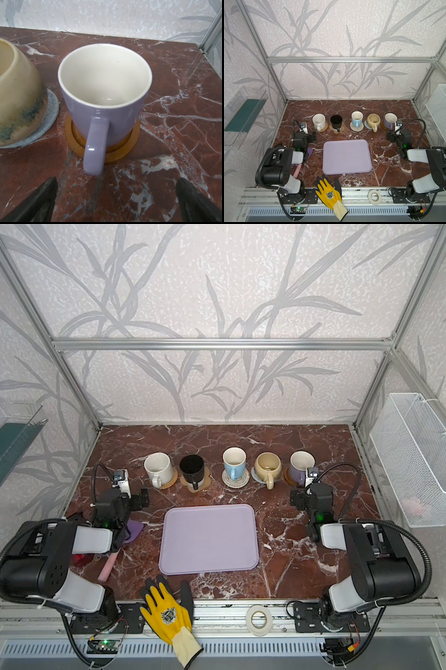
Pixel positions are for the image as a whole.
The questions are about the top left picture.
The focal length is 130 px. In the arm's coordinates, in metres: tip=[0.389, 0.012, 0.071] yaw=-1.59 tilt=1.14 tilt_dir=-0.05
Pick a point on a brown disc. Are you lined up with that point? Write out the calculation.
Brown disc: pixel (122, 152)
Going straight down, the gripper lands at: (109, 195)
Error right in the image: about 0.016 m
Error up in the image: about 0.043 m
Image right, in the arm's axes = (cos(yaw), sin(yaw)) = (cos(-1.59), sin(-1.59)) = (-0.019, -1.000)
Image up, in the arm's axes = (-sin(yaw), cos(yaw)) = (1.000, -0.019)
Move = error right * image right + error up * image up = 0.016 * (-0.019, -1.000) + 0.043 * (1.000, -0.019) = (0.043, -0.017) m
Target = tip + move = (0.389, 0.012) + (0.043, -0.017) = (0.432, -0.005) m
Length of the move = sqrt(0.043^2 + (-0.017)^2) = 0.046 m
Lined up (within 0.02 m)? 0.046 >= 0.02, so no
